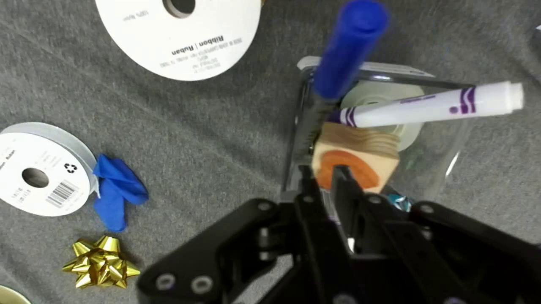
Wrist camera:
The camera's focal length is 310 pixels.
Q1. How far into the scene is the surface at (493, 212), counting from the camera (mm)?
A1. 323 millimetres

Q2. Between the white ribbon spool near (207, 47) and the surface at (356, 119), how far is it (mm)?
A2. 110 millimetres

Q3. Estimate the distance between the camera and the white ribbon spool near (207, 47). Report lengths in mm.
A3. 209 millimetres

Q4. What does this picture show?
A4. A black robot gripper reaches over a clear container holding markers and a wooden block, with ribbon spools and a gold bow nearby on grey fabric.

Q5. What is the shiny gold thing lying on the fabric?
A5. A gift bow

